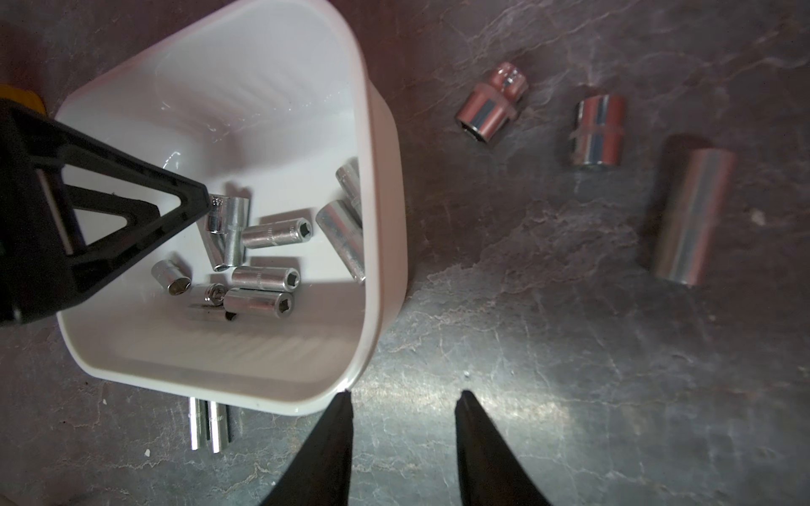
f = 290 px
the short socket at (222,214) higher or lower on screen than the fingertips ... Higher
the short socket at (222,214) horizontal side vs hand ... Left
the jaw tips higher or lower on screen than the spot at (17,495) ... Higher
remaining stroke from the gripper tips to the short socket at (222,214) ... 131 millimeters
